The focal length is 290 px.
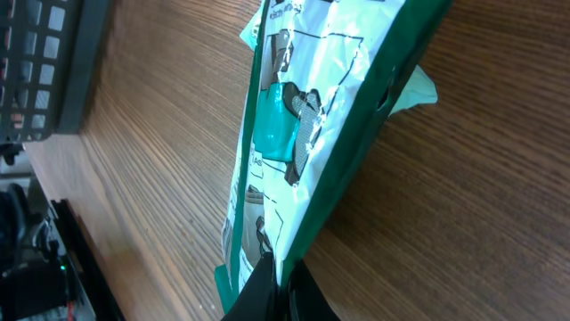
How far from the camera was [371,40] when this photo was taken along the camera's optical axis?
62mm

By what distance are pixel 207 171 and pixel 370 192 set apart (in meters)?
0.147

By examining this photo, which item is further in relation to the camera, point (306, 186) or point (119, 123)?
point (119, 123)

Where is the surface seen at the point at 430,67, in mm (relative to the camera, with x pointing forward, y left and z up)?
(148, -77, 48)

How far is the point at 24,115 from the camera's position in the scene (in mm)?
379

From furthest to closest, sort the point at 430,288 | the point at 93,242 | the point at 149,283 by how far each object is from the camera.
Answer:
the point at 93,242
the point at 149,283
the point at 430,288

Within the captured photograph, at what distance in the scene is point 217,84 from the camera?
0.248m

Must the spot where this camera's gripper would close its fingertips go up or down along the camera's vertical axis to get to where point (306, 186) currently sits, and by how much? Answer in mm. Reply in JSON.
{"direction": "up", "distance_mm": 28}

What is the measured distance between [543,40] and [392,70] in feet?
0.358

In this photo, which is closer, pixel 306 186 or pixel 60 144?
pixel 306 186

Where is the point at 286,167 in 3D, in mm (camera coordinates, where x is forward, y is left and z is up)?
(76, -1, -2)

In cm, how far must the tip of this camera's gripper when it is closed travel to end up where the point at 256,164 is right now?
3.4

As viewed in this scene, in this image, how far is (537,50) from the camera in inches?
4.84

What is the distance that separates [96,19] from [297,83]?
0.414 meters

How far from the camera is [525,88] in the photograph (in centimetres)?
12.5

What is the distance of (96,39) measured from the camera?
0.381 meters

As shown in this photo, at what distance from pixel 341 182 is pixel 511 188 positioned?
0.346 feet

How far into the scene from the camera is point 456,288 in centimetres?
14.0

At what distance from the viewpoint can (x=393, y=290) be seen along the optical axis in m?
0.158

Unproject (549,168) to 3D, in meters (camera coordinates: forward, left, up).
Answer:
(0.120, -0.113, -0.003)

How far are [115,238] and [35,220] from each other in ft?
7.342

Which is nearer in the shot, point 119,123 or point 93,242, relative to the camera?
point 119,123

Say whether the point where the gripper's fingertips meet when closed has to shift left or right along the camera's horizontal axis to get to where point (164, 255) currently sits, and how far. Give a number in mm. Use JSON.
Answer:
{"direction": "left", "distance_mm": 121}

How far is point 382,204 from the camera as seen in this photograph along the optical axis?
0.162 meters

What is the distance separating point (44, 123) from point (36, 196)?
90.27 inches

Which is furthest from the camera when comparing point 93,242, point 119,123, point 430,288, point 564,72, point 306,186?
point 93,242

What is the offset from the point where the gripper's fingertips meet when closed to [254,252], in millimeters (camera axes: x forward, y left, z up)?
(6, 10, 2)
